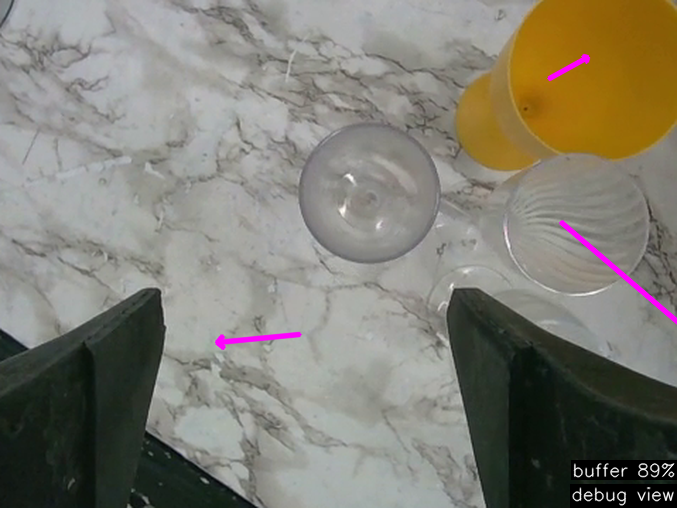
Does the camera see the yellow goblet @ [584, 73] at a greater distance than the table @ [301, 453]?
no
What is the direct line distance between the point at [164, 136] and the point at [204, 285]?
roughly 11.8cm
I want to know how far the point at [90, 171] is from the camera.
roughly 42.7cm
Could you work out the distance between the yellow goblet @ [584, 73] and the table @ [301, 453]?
roughly 32.9cm
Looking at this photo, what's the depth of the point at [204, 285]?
roughly 42.9cm
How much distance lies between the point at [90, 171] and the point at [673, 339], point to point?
roughly 45.9cm
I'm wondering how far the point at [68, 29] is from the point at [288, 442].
roughly 36.2cm
